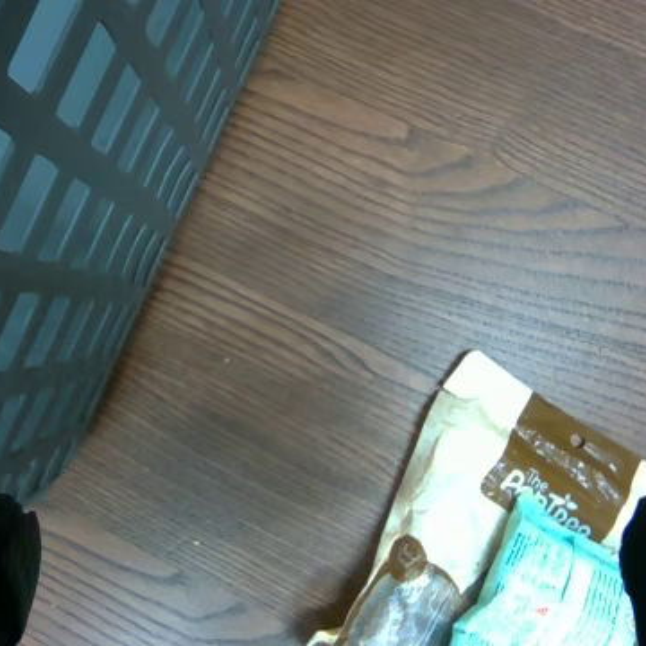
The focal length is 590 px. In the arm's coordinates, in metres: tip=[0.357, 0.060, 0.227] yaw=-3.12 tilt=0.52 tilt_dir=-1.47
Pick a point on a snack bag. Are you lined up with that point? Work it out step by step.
Snack bag: at (505, 449)
Going straight down, the gripper lands at: (327, 409)
Error right in the picture ~ 0.096 m
Error up in the picture ~ -0.019 m
Picture right, in the arm's axes = (cos(yaw), sin(yaw)) = (cos(-3.12), sin(-3.12)) = (-1.000, -0.022)
Picture up, in the arm's axes = (-sin(yaw), cos(yaw)) = (0.022, -1.000)
Move = error right * picture right + error up * picture up = 0.096 * (-1.000, -0.022) + (-0.019) * (0.022, -1.000) = (-0.096, 0.017) m
New position = tip + move = (0.357, 0.060) + (-0.096, 0.017) = (0.261, 0.077) m
Distance to move = sqrt((-0.096)**2 + 0.017**2) = 0.097 m
Lined up (within 0.02 m)? 0.097 >= 0.02, so no
